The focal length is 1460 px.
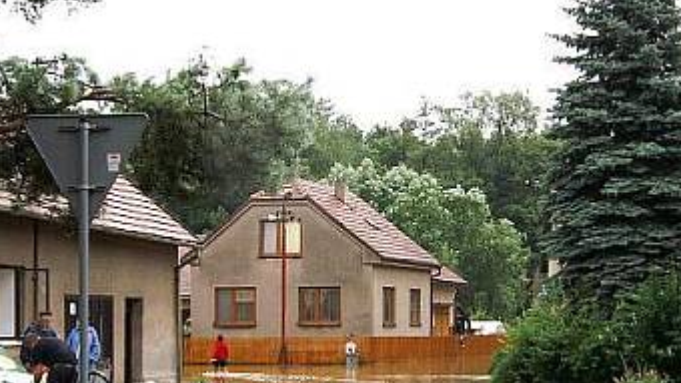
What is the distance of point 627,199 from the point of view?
31.3 meters

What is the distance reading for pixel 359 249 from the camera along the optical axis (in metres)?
55.8

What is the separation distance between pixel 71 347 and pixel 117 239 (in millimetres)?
6961

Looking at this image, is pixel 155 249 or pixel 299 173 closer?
pixel 155 249

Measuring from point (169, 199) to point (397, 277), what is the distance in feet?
154

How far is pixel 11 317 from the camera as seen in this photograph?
26838 millimetres

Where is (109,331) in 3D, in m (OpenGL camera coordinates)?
(-4.69, -2.88, -30.44)

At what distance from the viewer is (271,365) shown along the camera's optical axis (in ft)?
172

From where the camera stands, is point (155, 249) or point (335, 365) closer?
point (155, 249)

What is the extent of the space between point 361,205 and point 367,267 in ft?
22.2

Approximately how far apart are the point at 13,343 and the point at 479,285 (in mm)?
51947

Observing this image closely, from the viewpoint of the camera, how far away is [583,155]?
106 feet

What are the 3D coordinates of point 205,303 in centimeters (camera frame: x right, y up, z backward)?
(-531, -445, -5859)

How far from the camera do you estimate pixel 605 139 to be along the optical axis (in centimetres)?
3160

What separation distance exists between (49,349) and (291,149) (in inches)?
1938

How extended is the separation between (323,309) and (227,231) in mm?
5179

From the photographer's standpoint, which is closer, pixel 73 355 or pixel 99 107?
pixel 99 107

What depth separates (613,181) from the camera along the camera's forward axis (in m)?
30.9

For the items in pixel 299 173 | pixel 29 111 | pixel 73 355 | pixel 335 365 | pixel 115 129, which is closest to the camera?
pixel 115 129

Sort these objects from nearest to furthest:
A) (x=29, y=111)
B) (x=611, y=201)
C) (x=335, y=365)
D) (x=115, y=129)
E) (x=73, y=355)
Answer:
1. (x=115, y=129)
2. (x=29, y=111)
3. (x=73, y=355)
4. (x=611, y=201)
5. (x=335, y=365)

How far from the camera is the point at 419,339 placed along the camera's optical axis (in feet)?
187

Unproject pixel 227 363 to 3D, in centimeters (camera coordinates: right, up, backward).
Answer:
(-409, -628, -5374)

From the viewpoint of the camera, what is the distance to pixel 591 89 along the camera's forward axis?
1259 inches
